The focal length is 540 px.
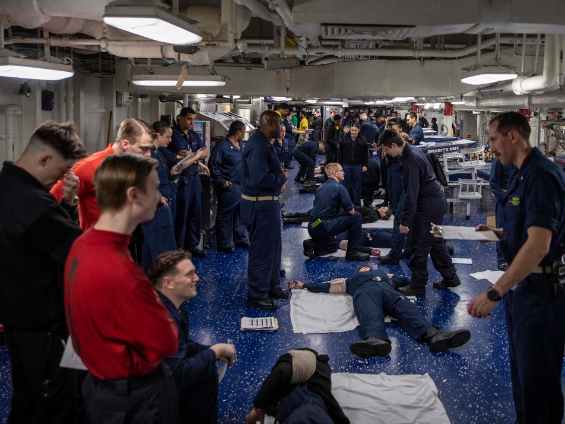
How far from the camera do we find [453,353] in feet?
14.8

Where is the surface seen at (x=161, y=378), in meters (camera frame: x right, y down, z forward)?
(-0.46, 0.63, 2.04)

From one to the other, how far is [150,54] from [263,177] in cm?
162

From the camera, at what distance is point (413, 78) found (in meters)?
8.93

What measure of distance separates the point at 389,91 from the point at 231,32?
4448mm

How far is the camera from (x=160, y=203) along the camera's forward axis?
532 centimetres

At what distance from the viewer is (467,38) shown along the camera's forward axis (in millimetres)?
9195

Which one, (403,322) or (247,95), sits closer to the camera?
(403,322)

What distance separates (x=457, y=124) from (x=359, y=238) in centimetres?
2187

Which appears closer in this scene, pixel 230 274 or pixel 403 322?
pixel 403 322

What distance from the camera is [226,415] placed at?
3.56 meters

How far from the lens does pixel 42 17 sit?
4.10 metres

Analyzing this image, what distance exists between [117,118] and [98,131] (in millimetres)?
652

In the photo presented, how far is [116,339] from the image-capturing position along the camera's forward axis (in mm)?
1853

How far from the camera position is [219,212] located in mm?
7554

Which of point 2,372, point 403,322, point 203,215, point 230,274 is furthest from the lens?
point 203,215

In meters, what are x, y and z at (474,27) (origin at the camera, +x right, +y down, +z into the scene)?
(1.47, -1.41, 4.11)

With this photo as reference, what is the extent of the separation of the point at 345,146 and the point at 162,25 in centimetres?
710

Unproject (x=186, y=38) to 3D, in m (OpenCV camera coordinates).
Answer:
(-0.66, -1.18, 3.68)

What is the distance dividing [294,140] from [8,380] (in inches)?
523

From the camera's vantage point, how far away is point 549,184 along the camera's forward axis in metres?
2.80

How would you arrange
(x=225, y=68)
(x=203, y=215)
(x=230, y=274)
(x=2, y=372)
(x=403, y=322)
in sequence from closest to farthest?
(x=2, y=372) < (x=403, y=322) < (x=230, y=274) < (x=203, y=215) < (x=225, y=68)

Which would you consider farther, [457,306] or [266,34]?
[266,34]
